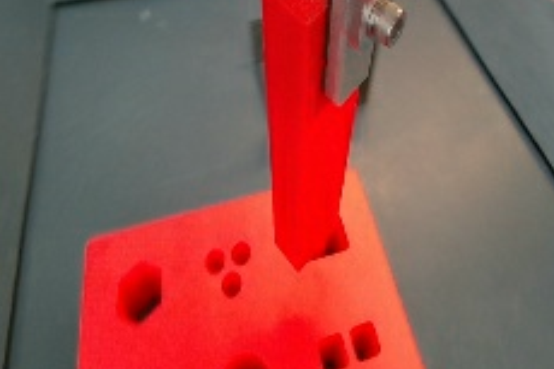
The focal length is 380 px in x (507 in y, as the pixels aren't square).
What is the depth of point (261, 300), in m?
0.279
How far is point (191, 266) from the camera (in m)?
0.290
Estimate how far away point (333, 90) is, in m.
0.134
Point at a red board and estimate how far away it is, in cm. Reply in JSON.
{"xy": [179, 312], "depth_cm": 27.2}
